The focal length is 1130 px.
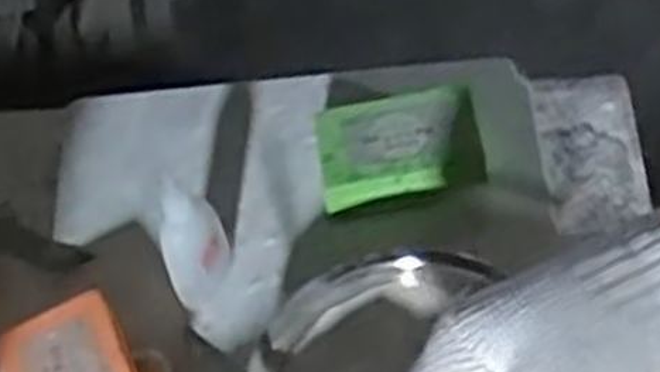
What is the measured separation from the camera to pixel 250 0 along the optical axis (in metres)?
1.990

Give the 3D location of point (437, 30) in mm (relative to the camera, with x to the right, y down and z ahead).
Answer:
(191, -276, 2001)

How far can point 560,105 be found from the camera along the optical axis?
686mm

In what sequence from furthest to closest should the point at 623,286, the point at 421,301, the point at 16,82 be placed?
the point at 16,82, the point at 421,301, the point at 623,286

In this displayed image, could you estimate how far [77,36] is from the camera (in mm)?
1746

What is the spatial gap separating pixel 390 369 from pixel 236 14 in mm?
1495

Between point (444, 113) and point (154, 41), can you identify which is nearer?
point (444, 113)

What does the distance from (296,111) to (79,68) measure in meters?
1.164

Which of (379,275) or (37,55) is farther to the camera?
(37,55)

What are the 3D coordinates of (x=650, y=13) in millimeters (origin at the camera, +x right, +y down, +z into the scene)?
(508, -273, 1764)

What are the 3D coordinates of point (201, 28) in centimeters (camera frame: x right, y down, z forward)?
(-21.8, -26.7, 193.8)

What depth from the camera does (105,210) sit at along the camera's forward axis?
66.2cm

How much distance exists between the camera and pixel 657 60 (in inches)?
68.53

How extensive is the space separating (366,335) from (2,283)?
0.216 meters

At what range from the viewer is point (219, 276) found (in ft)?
2.036

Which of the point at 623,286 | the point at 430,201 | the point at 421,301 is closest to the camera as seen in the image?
the point at 623,286

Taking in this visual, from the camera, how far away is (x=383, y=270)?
1.874 ft

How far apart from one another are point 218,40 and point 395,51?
316 mm

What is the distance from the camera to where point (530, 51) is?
194.4 centimetres

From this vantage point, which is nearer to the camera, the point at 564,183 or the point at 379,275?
the point at 379,275

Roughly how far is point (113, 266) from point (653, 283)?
13.67 inches

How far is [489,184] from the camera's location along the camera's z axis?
632mm

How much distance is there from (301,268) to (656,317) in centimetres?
26.9
